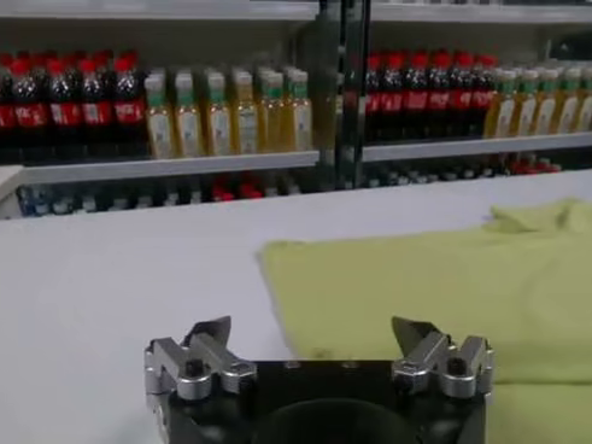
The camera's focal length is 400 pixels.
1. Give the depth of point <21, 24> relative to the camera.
108 centimetres
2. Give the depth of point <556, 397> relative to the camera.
25 centimetres
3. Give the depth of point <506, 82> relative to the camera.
115 centimetres
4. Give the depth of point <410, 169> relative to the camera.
135 centimetres
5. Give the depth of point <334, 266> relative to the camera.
39 centimetres
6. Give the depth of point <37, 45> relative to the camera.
110 centimetres
